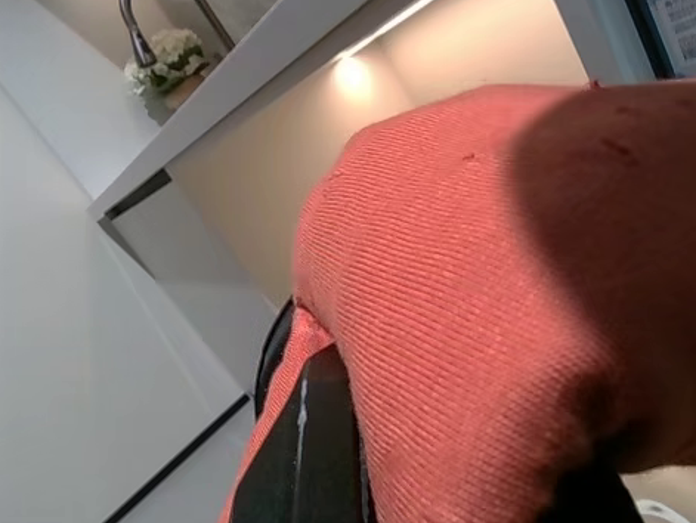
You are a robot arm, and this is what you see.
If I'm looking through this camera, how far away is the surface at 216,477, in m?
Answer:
1.549 m
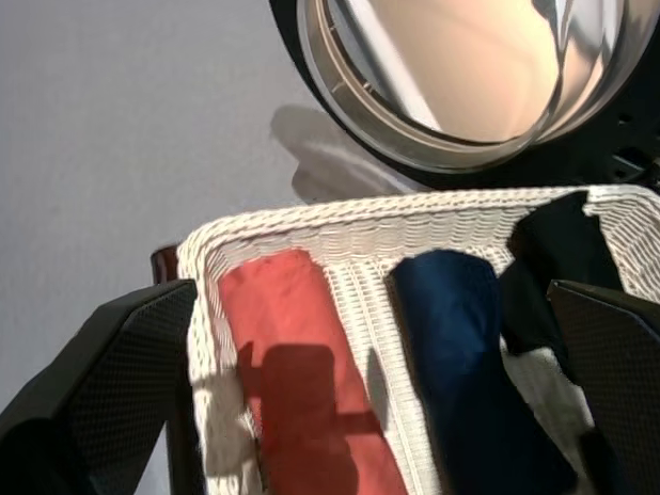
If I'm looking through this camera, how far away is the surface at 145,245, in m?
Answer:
0.750 m
